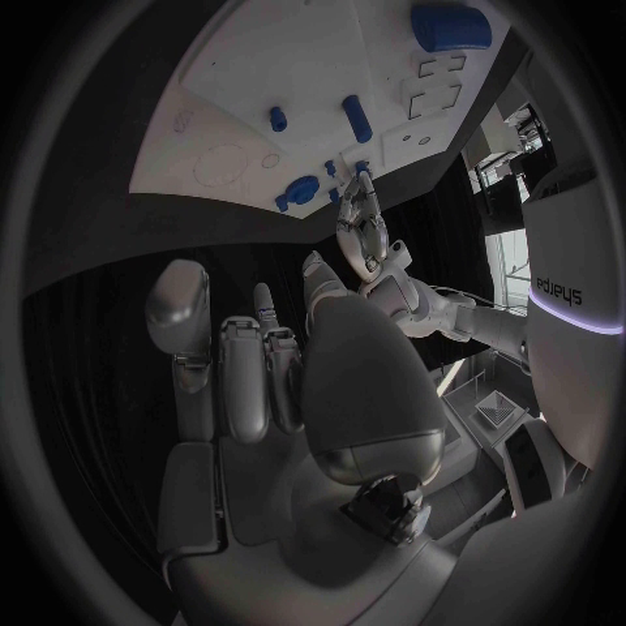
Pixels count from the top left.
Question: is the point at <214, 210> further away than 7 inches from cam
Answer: Yes.

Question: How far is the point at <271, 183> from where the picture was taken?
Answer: 9.2 inches.

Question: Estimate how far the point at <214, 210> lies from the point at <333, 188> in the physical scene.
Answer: 9.3 inches.

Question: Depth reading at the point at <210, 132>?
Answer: 4.3 inches.

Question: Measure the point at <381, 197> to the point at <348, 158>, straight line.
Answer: 13.8 inches.

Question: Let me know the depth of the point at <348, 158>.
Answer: 8.9 inches.

